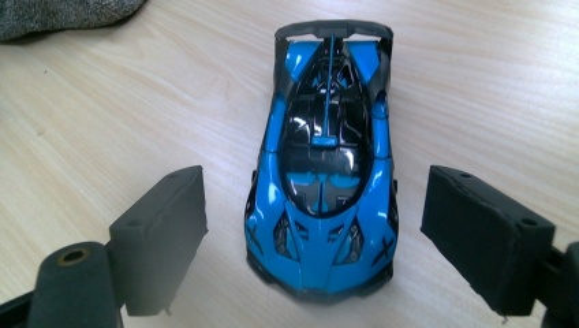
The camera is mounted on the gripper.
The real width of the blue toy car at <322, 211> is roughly 6.3 cm.
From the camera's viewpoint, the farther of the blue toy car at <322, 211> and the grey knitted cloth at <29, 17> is the grey knitted cloth.
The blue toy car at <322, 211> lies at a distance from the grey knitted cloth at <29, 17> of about 29.1 cm.
